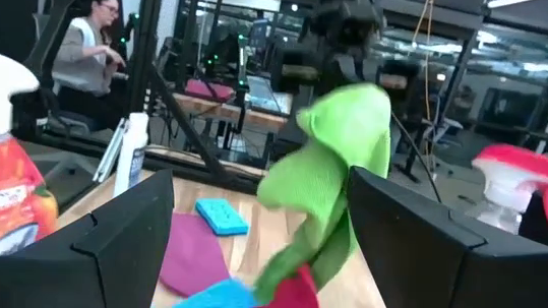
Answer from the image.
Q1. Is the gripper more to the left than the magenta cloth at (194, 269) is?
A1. no

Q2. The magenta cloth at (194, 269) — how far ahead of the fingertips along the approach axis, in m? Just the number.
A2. 0.264

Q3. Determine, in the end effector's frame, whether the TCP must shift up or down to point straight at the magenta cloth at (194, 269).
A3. down

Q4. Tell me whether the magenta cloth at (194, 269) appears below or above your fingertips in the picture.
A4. below

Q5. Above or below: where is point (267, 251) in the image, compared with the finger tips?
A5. below

